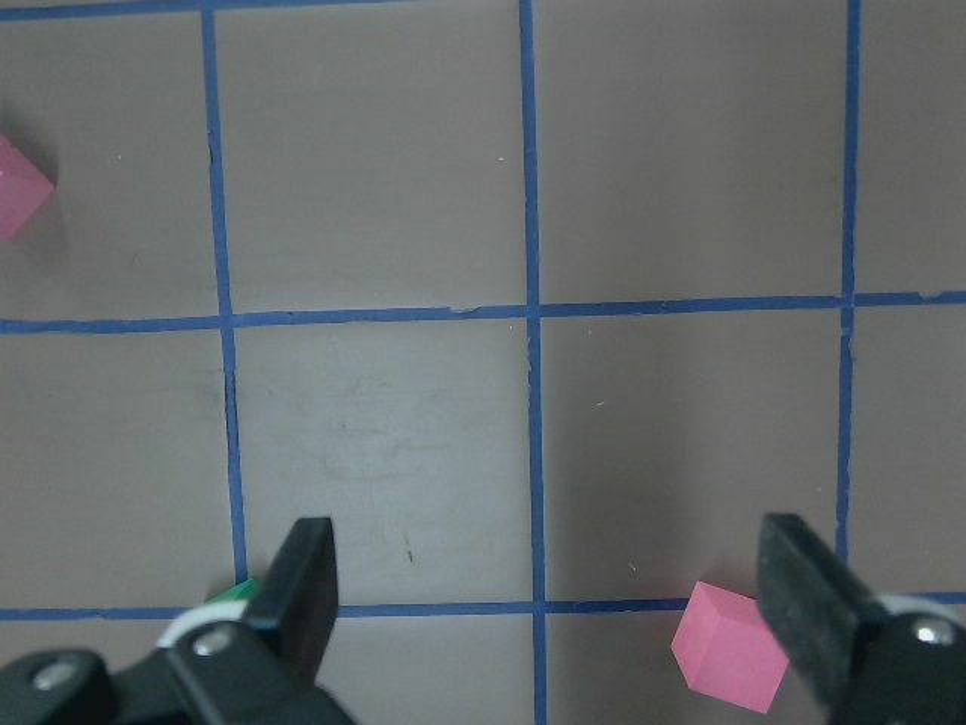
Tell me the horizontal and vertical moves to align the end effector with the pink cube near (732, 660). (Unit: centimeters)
Right: 15.1 cm, down: 24.2 cm.
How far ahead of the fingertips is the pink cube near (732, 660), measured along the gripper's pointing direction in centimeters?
30.3 cm.
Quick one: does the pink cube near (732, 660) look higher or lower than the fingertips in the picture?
Lower.
